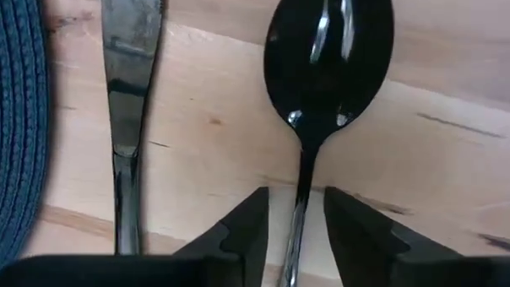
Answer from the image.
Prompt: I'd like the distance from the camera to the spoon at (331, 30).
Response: Roughly 8.9 centimetres

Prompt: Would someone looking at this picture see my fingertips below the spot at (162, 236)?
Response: No

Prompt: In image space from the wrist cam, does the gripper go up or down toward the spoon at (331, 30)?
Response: Up

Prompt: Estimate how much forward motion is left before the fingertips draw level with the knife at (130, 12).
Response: Roughly 1.1 centimetres

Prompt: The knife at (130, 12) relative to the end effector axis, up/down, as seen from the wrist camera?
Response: Up 6.7 centimetres

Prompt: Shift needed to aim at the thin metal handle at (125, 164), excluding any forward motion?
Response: Left 7.1 centimetres, up 1.0 centimetres

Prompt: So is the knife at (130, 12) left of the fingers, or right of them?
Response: Left

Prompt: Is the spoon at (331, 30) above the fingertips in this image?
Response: Yes

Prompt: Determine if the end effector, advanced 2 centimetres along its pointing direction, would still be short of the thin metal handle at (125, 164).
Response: No

